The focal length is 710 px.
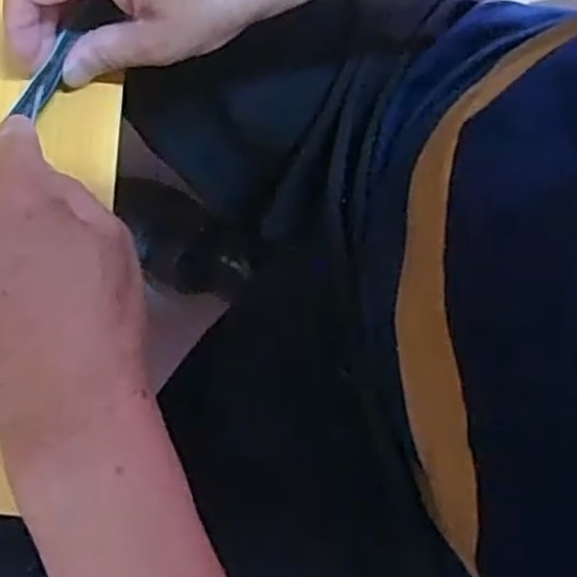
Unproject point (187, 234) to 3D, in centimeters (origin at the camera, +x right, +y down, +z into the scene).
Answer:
(-12.1, -6.5, 84.1)

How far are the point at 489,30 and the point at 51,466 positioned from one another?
0.37 metres

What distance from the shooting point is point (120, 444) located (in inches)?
10.09

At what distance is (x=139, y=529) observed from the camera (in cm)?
25.3

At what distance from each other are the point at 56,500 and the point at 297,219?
11.36 inches

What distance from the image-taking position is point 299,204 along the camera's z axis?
0.49 m

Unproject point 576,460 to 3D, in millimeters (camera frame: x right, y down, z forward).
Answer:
(101, 58, 314)

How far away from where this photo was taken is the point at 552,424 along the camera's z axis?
1.061 ft

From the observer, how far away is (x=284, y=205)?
0.50m

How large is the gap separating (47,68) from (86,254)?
0.430ft

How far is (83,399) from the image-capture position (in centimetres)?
25.5

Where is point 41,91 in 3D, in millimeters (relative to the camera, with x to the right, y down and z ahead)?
(-124, -98, 335)

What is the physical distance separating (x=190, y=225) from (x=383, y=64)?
0.43 metres

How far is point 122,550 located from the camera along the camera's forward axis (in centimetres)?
25.1

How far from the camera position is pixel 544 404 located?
0.33m

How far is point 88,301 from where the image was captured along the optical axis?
261 millimetres
